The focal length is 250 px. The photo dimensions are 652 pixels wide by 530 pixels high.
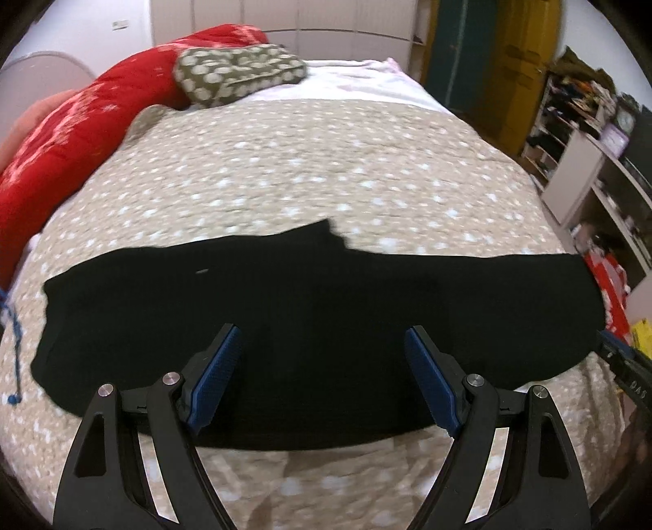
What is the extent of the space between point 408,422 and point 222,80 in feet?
2.229

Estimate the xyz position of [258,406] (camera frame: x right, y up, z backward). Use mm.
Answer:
(-36, -78, -123)

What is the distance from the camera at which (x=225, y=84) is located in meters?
0.445

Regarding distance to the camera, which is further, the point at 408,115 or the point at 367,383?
the point at 408,115

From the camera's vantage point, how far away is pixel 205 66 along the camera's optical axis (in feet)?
1.367

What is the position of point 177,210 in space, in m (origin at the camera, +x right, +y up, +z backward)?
(-0.162, 0.063, -0.242)

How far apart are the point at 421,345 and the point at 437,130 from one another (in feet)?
1.440

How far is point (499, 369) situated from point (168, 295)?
0.788 feet

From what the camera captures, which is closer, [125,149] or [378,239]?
[378,239]

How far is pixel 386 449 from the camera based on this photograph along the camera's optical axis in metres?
0.118

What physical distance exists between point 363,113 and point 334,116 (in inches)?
2.54

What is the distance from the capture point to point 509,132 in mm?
1765

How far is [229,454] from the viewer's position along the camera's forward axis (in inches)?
4.40

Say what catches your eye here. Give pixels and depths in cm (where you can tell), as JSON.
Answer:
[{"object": "red blanket", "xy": [61, 135]}, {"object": "spotted pillow", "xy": [236, 73], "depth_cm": 46.1}, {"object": "blue cord", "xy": [14, 326]}, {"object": "beige spotted bedspread", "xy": [306, 163], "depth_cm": 29.7}]

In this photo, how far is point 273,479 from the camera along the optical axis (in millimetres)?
105

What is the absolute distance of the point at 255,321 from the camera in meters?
0.149

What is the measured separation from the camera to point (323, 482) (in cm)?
10.6
